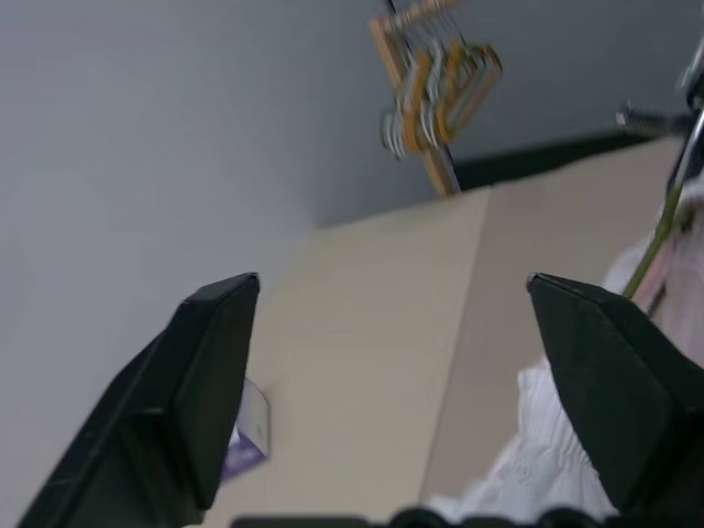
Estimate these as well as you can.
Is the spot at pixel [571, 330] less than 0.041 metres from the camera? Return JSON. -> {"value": false}
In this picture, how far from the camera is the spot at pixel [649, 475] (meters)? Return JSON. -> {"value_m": 0.07}
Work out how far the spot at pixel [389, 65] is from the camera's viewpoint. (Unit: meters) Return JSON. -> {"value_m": 0.70}
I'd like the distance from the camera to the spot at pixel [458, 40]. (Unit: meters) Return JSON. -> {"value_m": 0.67}
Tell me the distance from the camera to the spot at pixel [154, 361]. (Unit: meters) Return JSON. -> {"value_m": 0.07}
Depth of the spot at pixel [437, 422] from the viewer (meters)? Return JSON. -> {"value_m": 0.39}
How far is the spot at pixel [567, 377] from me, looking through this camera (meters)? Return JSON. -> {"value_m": 0.09}
